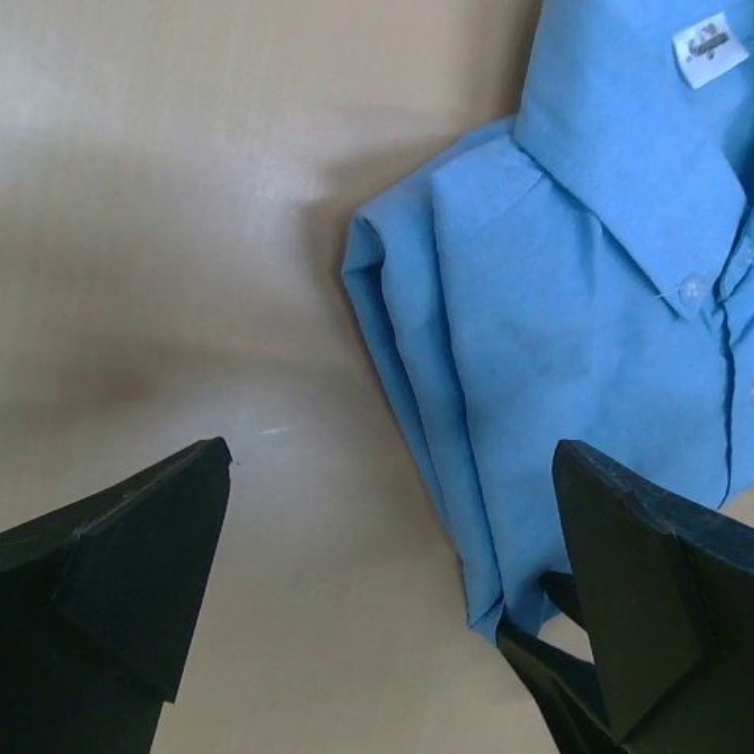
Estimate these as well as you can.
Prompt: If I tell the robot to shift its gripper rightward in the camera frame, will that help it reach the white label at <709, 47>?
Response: yes

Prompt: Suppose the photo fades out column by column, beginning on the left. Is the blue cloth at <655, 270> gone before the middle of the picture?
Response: no

